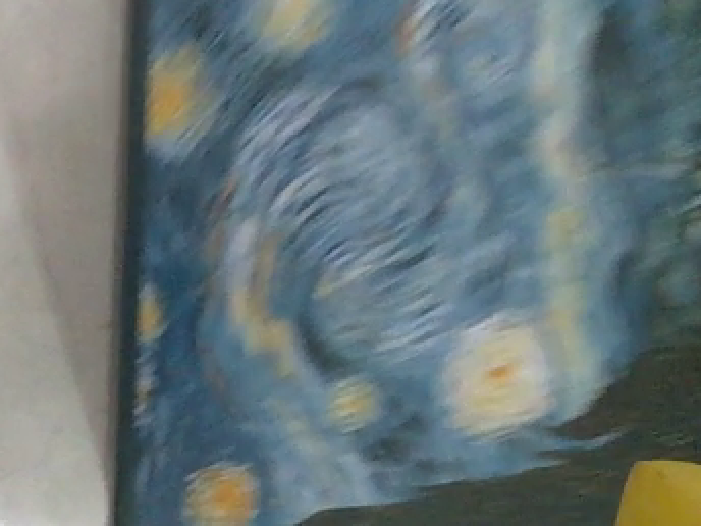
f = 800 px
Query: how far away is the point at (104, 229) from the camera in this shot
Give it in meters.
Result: 0.197
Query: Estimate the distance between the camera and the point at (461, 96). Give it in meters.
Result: 0.142
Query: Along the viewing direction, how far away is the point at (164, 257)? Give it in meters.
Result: 0.129
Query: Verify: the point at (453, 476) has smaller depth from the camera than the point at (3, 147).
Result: yes
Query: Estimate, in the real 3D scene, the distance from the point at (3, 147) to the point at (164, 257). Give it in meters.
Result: 0.083
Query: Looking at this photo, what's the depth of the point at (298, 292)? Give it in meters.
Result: 0.138
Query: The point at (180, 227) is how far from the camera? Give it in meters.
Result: 0.129
